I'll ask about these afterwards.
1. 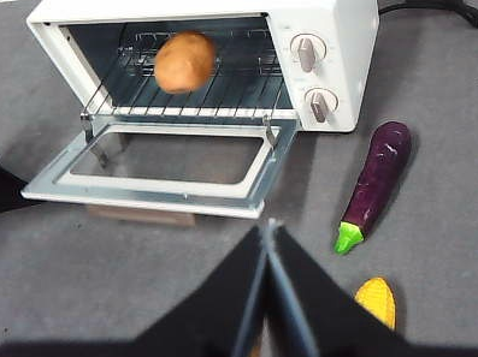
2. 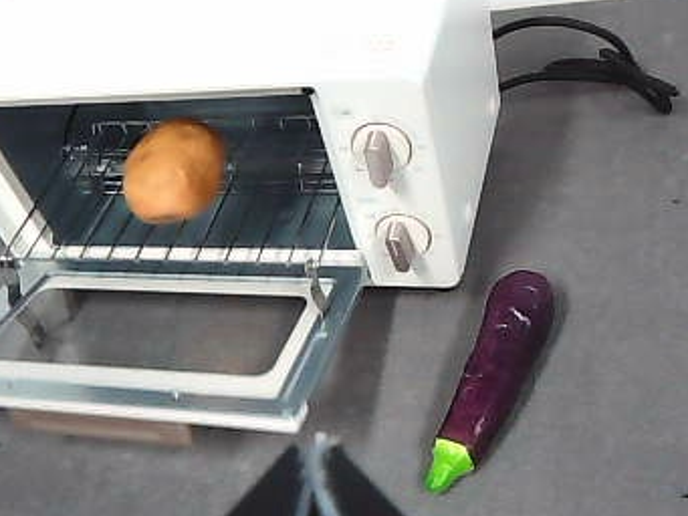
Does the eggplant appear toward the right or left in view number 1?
right

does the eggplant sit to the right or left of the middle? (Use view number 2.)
right

